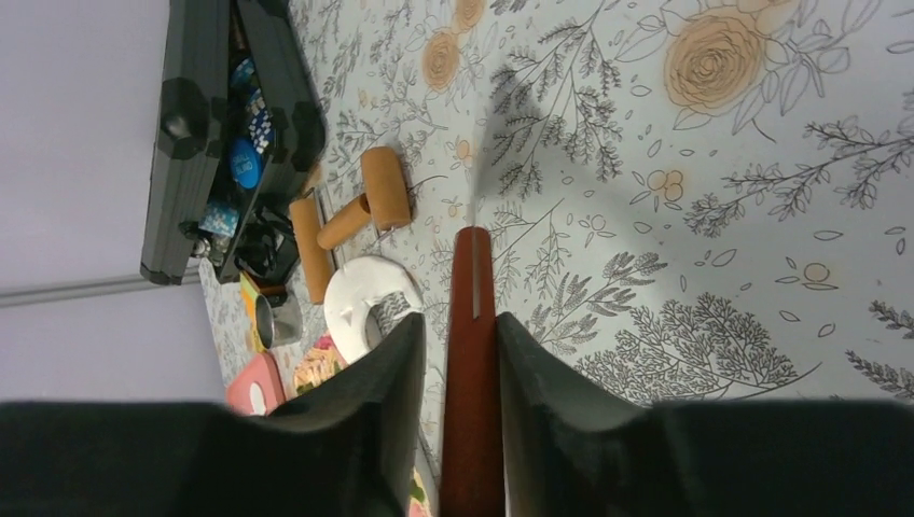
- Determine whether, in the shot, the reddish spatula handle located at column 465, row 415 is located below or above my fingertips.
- Below.
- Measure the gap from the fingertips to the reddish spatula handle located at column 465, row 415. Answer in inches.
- 1.3 inches.
